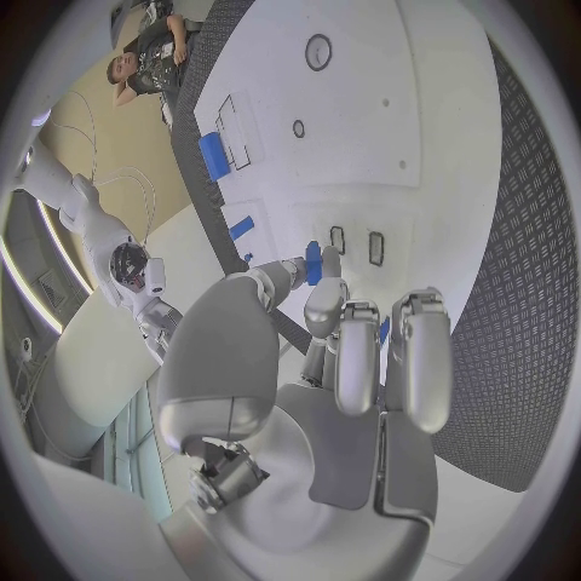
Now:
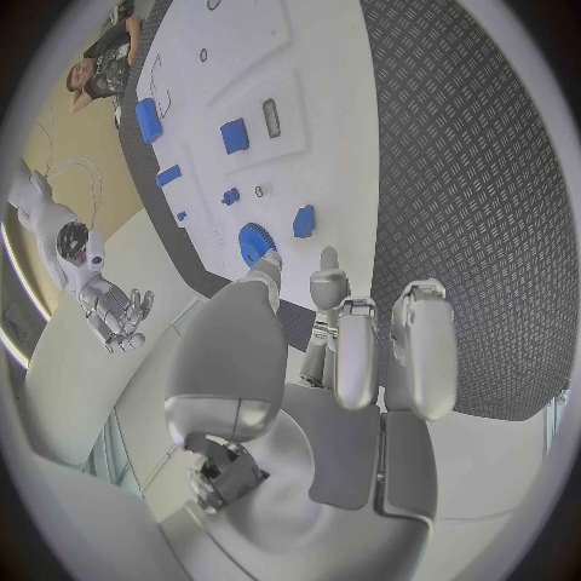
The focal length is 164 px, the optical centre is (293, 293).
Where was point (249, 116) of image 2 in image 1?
[351, 232]
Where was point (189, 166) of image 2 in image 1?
[263, 222]
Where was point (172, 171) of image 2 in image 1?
[244, 223]
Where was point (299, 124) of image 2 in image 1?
[403, 270]
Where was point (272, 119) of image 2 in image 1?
[377, 249]
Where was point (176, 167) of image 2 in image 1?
[248, 219]
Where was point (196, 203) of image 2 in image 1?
[267, 256]
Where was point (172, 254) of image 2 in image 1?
[224, 267]
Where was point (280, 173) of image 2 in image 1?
[369, 287]
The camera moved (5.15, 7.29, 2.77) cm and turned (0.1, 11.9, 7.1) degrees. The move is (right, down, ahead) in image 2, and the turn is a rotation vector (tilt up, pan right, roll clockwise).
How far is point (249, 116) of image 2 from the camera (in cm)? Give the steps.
In image 1: (351, 232)
Lens distortion: too large to triangulate
Depth: about 10.3 cm
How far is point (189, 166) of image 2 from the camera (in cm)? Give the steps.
In image 1: (263, 222)
Lens distortion: too large to triangulate
Depth: about 17.3 cm
